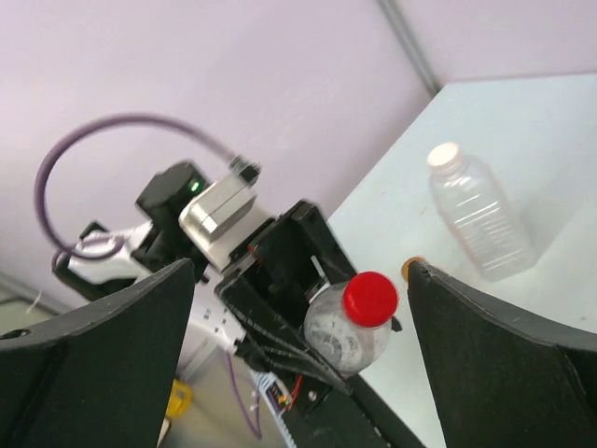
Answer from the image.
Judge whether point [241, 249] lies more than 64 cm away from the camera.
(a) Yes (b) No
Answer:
(b) No
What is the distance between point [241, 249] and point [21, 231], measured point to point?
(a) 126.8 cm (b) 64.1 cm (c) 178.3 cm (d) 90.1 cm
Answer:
(b) 64.1 cm
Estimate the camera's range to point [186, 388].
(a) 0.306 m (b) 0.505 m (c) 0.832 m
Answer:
(c) 0.832 m
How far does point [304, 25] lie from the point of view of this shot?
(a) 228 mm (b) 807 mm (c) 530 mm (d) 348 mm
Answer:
(b) 807 mm
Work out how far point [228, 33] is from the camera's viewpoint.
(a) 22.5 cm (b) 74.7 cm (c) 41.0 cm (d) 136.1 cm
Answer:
(b) 74.7 cm
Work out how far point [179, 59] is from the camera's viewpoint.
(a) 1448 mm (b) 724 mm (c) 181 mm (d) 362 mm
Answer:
(b) 724 mm
